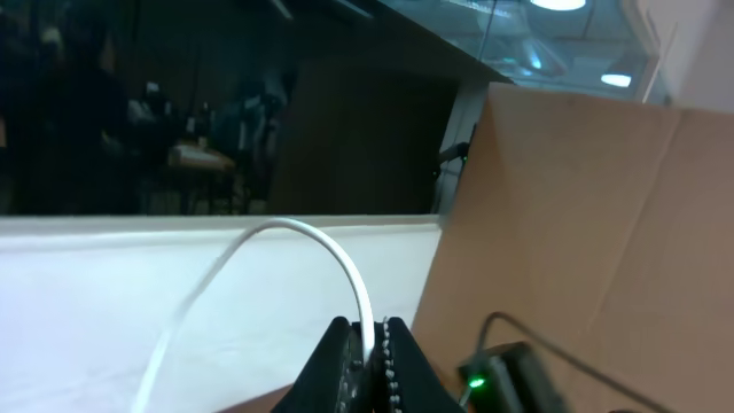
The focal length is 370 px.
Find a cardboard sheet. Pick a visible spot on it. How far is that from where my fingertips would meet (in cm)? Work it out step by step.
Where the fingertips would meet: at (366, 338), depth ≈ 9.5 cm
Cardboard sheet: at (587, 241), depth ≈ 79.5 cm
Forward = object depth − fingertip depth = 79.5 − 9.5 = 70.0 cm
Right of the fingertips ≈ 46.8 cm
Down from the fingertips ≈ 4.1 cm
Total distance = √(forward² + right² + down²) = √(70.0² + 46.8² + 4.1²) = 84.3 cm
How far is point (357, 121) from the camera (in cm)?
82.0
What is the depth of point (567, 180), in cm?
82.7
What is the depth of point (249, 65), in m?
0.616
